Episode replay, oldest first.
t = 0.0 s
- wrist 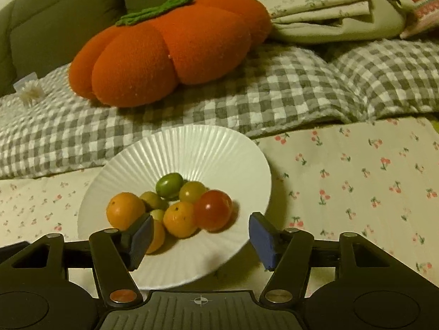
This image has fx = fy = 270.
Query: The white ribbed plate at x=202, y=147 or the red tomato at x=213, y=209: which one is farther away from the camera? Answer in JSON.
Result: {"result": "white ribbed plate"}
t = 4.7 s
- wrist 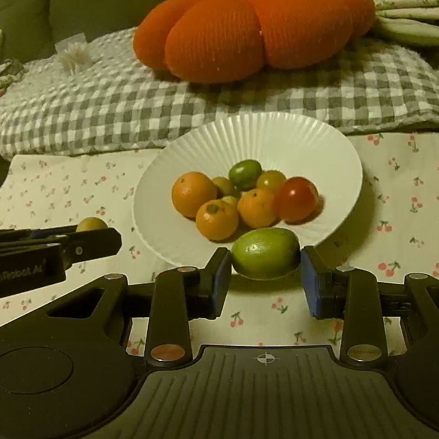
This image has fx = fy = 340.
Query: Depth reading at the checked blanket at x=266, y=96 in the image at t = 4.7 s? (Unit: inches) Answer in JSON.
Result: {"result_in": 15.8}
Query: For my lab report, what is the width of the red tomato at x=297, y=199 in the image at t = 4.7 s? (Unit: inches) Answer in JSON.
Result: {"result_in": 1.4}
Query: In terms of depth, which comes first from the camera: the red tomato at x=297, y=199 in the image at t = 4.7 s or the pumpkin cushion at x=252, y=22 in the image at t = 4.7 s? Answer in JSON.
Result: {"result": "red tomato"}
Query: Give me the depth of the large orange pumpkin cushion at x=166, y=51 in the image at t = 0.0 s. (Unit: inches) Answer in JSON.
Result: {"result_in": 12.6}
